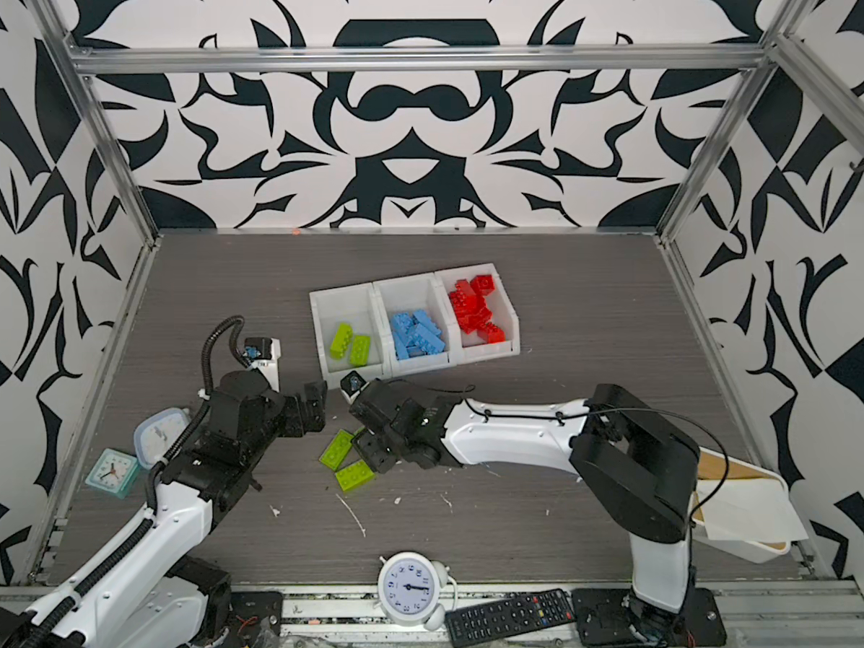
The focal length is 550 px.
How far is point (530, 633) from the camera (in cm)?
73.4
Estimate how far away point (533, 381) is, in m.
1.037
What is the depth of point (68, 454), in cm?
95.8
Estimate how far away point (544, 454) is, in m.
0.554
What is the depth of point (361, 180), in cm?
118.3
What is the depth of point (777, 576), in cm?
79.9
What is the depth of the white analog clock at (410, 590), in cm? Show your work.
Edge pixels: (378, 590), (442, 590)
Physical size ≈ 8.8 cm
Apparent size = 442 − 378 = 64 px
Depth = focal length × physical size ÷ apparent size = 550 × 8.8 ÷ 64 = 75.6 cm
